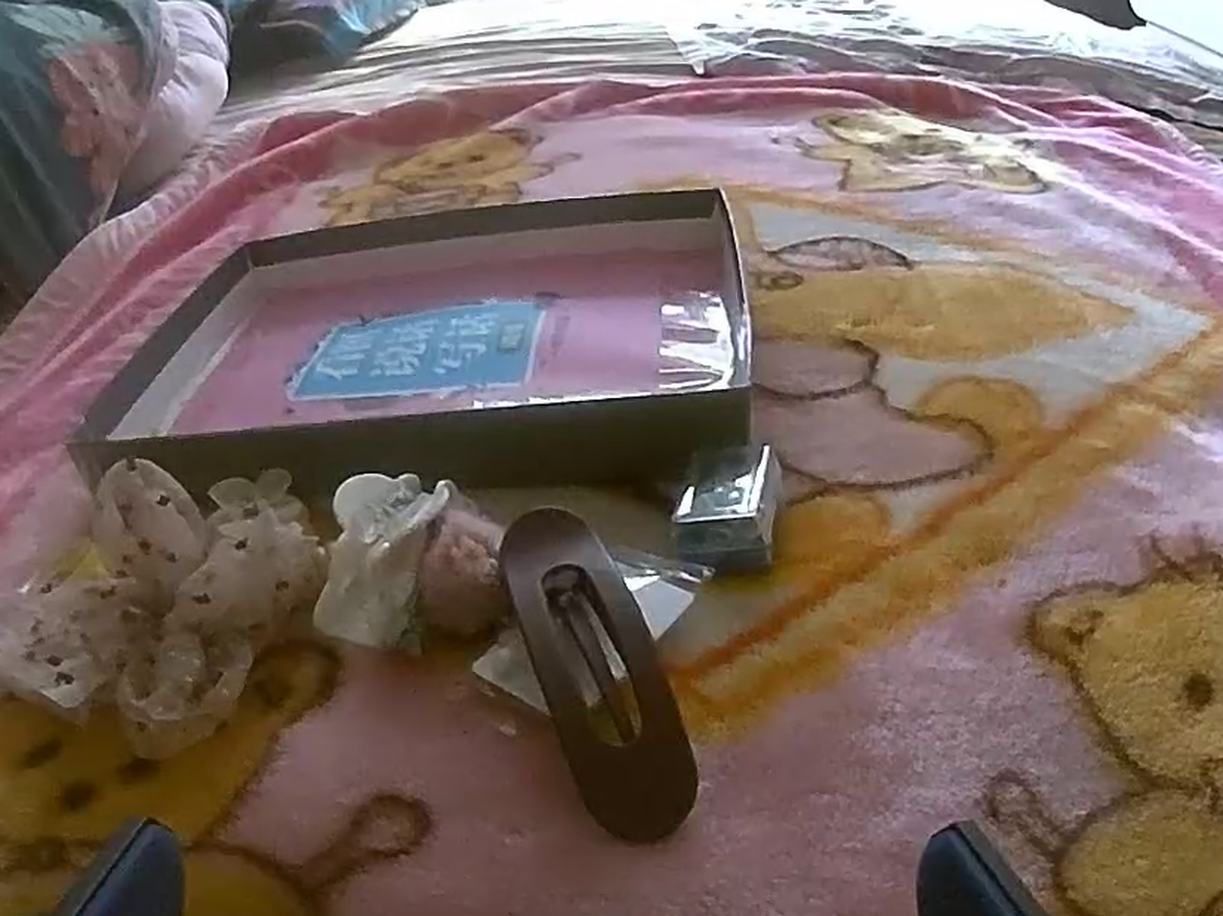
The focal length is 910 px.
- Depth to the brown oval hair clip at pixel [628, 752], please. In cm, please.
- The brown oval hair clip at pixel [628, 752] lies at roughly 23.2 centimeters from the camera.
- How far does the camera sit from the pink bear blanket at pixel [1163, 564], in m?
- Along the camera's viewing axis, the pink bear blanket at pixel [1163, 564] is 0.272 meters out.
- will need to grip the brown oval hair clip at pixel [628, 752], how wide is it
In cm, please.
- The breadth of the brown oval hair clip at pixel [628, 752] is about 3.2 centimeters.
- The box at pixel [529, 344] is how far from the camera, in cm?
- From where the picture was taken, the box at pixel [529, 344] is about 43.3 centimeters away.
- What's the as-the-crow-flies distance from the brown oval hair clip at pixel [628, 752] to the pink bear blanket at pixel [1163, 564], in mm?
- The estimated distance from the pink bear blanket at pixel [1163, 564] to the brown oval hair clip at pixel [628, 752] is 210 millimeters.
